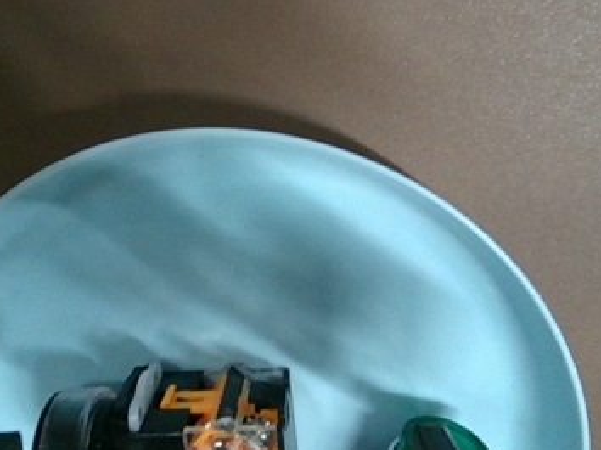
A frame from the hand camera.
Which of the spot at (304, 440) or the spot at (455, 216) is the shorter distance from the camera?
spot at (455, 216)
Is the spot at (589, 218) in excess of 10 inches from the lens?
no
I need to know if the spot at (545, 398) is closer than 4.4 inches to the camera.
no
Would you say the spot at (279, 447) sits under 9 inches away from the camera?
yes
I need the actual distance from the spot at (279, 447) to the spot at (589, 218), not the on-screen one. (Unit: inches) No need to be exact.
4
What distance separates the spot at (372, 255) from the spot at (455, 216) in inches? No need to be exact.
1
